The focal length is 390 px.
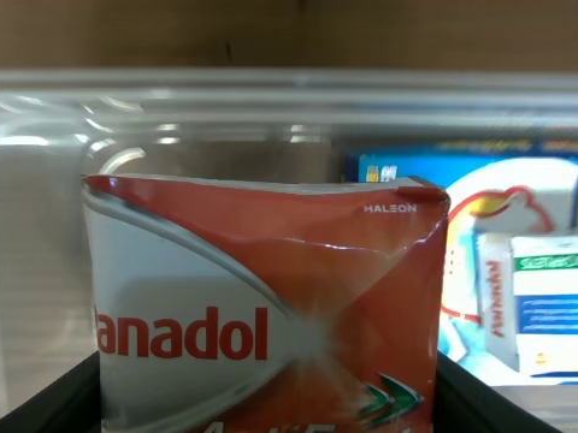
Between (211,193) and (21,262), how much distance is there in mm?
160

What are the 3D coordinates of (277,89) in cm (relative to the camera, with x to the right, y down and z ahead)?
(-0.5, -5.7, 17.5)

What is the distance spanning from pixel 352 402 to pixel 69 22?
0.597ft

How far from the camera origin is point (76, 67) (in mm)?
163

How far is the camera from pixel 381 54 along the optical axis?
0.178 meters

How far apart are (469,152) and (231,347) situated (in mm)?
137

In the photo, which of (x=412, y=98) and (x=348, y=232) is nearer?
(x=348, y=232)

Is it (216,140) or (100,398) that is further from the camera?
(216,140)

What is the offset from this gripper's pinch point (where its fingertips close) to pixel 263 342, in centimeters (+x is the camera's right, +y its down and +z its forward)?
(0.4, -1.3, -3.0)

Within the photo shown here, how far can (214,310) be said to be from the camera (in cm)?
6.3

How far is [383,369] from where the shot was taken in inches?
2.66

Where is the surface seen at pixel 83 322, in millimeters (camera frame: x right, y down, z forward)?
(-100, 52, 182)

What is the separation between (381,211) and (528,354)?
0.385 ft

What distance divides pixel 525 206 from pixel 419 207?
0.123 meters

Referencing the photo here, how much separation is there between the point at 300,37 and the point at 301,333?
0.478 feet

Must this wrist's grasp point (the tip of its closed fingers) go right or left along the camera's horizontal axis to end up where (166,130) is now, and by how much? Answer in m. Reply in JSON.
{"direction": "left", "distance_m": 0.046}

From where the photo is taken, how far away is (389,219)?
0.067 metres

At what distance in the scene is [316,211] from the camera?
2.57 inches

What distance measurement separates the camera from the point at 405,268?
67mm

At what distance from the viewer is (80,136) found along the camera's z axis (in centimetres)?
16.8

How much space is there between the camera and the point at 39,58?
161mm

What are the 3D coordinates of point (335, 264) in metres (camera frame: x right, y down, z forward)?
(0.007, 0.008, 0.065)

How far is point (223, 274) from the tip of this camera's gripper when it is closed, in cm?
4.0

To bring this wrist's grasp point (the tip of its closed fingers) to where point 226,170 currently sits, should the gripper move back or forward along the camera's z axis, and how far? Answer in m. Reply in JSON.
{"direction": "forward", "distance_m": 0.083}

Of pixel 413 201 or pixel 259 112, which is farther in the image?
pixel 259 112
